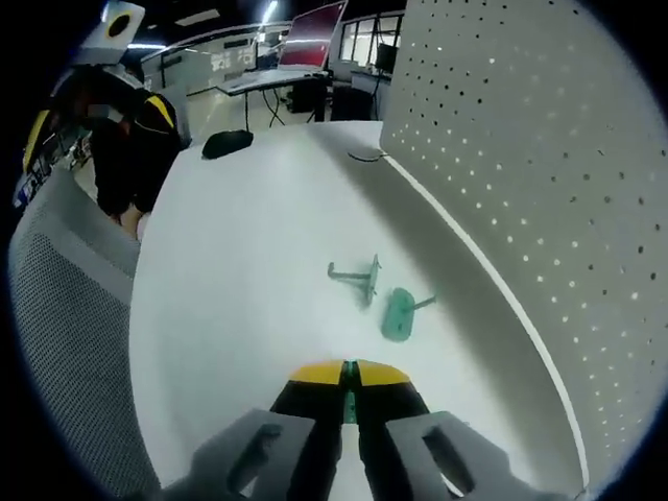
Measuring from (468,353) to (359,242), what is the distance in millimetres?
146

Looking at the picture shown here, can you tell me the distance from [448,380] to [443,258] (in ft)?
0.408

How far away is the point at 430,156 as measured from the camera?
249 mm

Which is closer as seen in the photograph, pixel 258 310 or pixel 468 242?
pixel 258 310

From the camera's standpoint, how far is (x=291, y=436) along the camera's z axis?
0.045m

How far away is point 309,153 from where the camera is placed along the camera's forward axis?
0.329m

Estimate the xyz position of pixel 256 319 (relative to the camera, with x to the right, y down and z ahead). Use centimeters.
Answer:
(-7.1, 4.9, 15.7)

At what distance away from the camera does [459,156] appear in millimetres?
206

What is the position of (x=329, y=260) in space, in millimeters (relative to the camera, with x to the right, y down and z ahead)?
(-16, 4, 200)

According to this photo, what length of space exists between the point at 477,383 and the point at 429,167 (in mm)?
251

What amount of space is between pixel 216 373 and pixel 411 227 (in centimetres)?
23.7

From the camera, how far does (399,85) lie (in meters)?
0.244

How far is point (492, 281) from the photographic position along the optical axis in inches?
8.06

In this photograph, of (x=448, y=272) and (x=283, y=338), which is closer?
(x=283, y=338)

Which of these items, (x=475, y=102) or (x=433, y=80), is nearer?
(x=475, y=102)

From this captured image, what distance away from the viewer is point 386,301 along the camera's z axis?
18.1cm

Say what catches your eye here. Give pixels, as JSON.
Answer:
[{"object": "tall white perforated panel", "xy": [543, 157]}, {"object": "grey mesh chair", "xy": [63, 344]}]

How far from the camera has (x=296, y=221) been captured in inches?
8.95
